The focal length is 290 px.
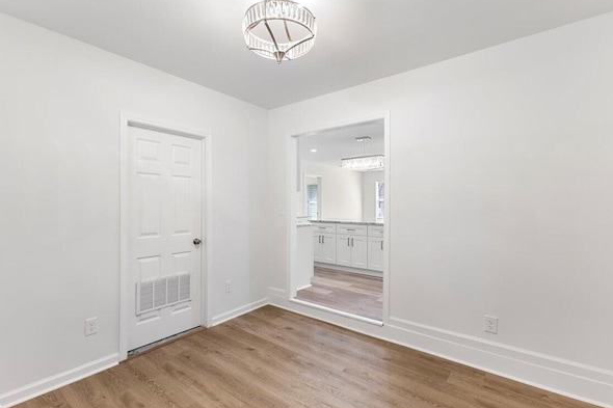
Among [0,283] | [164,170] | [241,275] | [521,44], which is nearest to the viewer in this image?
[0,283]

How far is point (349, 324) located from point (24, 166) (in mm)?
3102

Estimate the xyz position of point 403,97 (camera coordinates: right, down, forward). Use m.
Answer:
(0.93, -1.03, 2.86)

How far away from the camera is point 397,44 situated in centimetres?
236

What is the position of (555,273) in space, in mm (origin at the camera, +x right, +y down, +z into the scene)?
(1789, 503, 2151)

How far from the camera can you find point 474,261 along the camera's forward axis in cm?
248

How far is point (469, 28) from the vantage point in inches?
84.8

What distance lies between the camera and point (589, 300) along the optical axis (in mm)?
2036

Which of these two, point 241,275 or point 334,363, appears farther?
point 241,275

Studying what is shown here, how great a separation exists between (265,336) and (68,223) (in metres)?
1.98

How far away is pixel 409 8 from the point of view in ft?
6.36

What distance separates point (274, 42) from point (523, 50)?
6.40 feet

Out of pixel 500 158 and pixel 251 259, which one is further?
pixel 251 259

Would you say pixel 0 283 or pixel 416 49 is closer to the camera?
pixel 0 283

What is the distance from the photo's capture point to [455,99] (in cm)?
258

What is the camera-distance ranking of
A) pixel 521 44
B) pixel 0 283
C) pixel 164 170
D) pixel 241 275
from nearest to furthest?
1. pixel 0 283
2. pixel 521 44
3. pixel 164 170
4. pixel 241 275

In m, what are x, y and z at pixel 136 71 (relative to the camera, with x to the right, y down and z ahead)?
(-1.53, -1.19, 2.60)

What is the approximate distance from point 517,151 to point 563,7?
93 cm

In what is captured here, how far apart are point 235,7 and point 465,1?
1.46 m

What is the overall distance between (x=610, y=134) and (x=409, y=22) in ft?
5.00

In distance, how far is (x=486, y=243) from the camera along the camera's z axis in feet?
7.95

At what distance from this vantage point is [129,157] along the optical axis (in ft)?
8.55

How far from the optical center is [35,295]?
6.59ft
